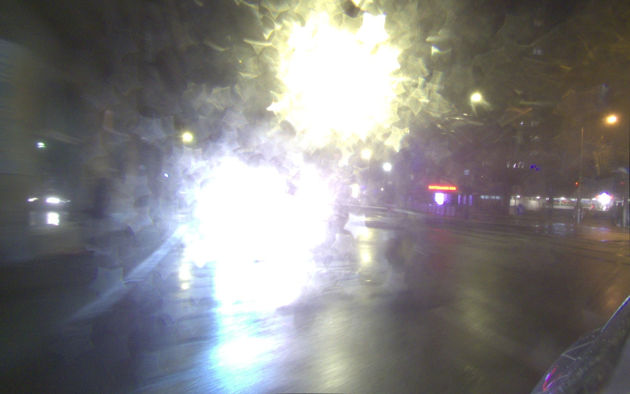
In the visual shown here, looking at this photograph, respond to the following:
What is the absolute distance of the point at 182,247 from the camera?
932cm

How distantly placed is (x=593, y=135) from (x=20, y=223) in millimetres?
53751

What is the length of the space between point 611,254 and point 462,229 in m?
5.89

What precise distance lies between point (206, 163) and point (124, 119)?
29181 millimetres

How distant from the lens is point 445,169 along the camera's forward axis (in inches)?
2287

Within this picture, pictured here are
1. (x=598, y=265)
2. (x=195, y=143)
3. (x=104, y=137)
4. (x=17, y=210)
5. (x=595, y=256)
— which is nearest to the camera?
(x=17, y=210)

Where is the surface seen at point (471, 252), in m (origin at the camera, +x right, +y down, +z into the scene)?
(4.34, 1.54, 8.82)

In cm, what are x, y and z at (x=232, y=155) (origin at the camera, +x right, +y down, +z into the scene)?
(-889, -414, 3708)

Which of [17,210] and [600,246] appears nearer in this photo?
[17,210]

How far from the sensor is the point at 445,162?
58498mm

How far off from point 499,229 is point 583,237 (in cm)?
314

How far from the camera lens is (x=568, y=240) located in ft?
37.5

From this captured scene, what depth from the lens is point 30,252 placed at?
20.6 ft

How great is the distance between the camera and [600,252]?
349 inches

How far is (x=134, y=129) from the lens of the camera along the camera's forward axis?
12985 mm

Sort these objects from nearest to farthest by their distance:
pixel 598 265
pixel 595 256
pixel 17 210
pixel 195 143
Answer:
pixel 17 210 < pixel 598 265 < pixel 595 256 < pixel 195 143

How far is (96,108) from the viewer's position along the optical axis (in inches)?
357

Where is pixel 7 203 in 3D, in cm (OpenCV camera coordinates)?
(-523, 16, 562)

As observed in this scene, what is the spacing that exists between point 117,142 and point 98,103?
281cm

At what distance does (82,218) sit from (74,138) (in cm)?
245

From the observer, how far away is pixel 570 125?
42.4 m

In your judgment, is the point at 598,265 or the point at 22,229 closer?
the point at 22,229

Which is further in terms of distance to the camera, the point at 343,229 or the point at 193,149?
the point at 193,149
